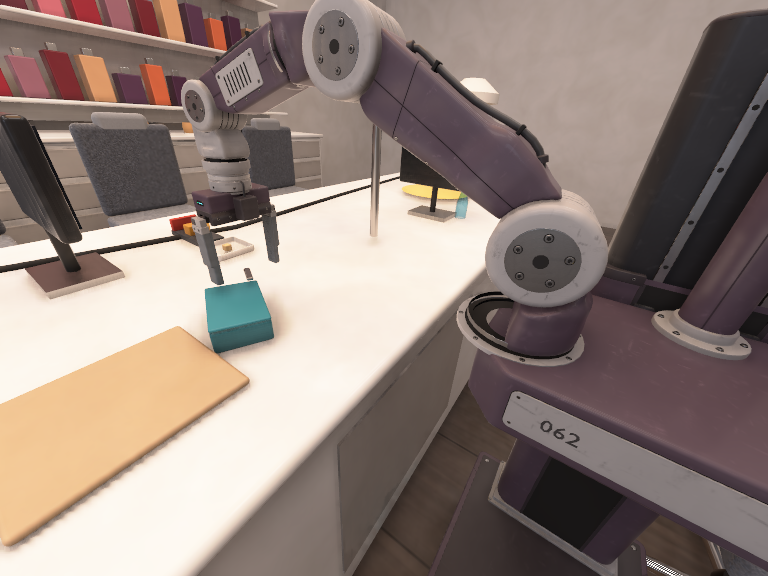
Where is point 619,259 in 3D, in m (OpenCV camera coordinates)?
(0.334, -0.040, 0.424)

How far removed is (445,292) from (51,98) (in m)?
2.979

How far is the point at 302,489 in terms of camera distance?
426 millimetres

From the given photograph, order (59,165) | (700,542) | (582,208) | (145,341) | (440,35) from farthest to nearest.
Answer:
(440,35)
(59,165)
(700,542)
(145,341)
(582,208)

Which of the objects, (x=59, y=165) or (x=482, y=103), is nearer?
(x=482, y=103)

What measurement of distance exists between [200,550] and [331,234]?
80.5cm

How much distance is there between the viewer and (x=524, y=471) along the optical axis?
66.5 cm

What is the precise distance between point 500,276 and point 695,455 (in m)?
0.201

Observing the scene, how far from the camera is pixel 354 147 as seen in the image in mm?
4684

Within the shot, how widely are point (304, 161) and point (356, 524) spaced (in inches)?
125.85

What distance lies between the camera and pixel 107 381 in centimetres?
39.4

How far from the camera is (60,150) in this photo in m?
1.722

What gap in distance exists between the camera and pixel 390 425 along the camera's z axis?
64.8cm

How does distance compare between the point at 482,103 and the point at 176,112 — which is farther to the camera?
the point at 176,112

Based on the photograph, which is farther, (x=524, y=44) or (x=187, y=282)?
(x=524, y=44)

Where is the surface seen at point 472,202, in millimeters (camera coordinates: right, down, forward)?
(427, -412, 1444)

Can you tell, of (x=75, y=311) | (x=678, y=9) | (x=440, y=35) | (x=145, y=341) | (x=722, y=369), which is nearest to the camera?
(x=722, y=369)

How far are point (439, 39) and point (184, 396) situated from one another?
521.5 cm

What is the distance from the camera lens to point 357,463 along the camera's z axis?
0.557 m

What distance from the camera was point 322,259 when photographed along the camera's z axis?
31.09 inches

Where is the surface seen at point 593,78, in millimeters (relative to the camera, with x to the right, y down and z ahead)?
(2364, -2364, 3378)

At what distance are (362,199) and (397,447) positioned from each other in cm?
104.0

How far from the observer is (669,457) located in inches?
9.49
